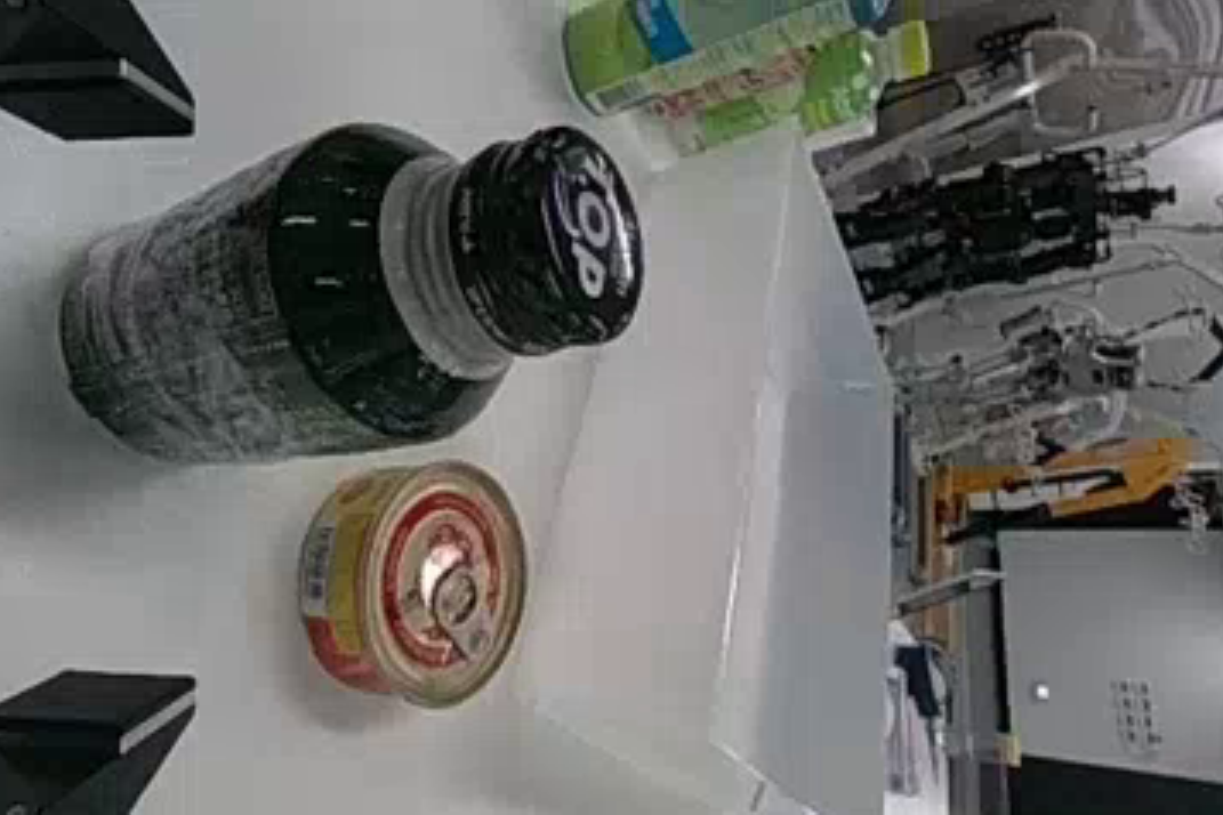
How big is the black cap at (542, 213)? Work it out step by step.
Actual size ~ 3.5 cm
Opposite edges: (528, 138), (567, 347)
Size in the image = sqrt((567 - 528)**2 + (347 - 138)**2) = 213 px
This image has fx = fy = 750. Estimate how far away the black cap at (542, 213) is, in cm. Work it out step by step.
Distance = focal length * actual size / size in the image = 750 * 3.5 / 213 = 12.3 cm
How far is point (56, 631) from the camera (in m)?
0.167
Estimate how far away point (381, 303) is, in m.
0.130
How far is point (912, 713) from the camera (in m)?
1.331
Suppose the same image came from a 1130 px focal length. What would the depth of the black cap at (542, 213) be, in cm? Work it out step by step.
Distance = focal length * actual size / size in the image = 1130 * 3.5 / 213 = 18.6 cm
